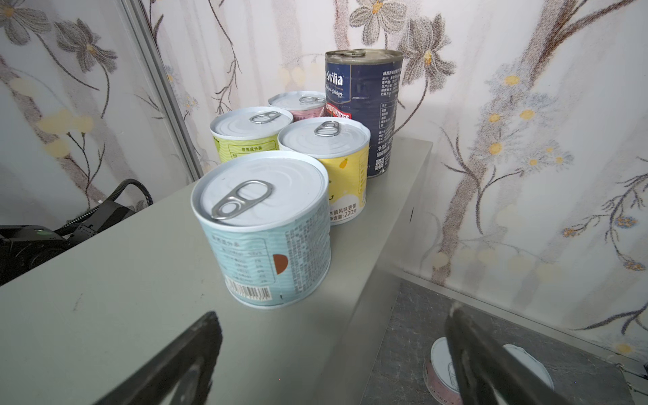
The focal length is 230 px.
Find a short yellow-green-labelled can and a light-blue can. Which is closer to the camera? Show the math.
Short yellow-green-labelled can: at (246, 130), depth ~ 20.2 cm
Light-blue can: at (260, 200), depth ~ 12.0 cm
Comparison: 12.0 < 20.2
Closer to the camera: light-blue can
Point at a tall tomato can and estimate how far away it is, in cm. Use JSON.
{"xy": [363, 72], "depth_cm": 19.0}
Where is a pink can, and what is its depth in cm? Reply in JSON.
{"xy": [304, 103], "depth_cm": 26.2}
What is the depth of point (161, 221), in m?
0.20
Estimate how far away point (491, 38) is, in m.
0.33
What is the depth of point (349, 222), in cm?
19.4
